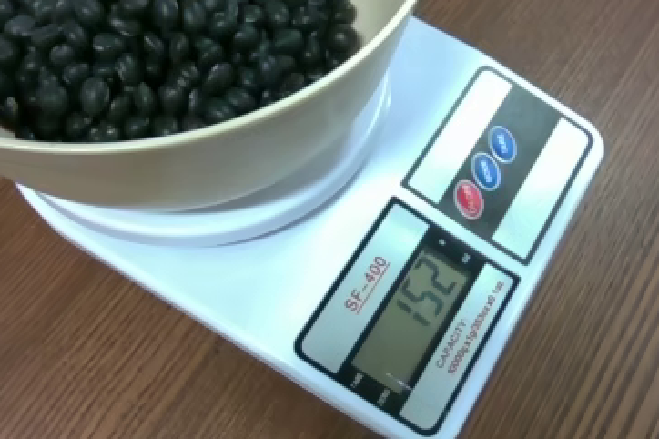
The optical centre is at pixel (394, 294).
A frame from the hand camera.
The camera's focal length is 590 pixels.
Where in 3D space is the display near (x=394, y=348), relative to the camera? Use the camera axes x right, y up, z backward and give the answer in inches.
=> (0.0, -0.7, -8.0)
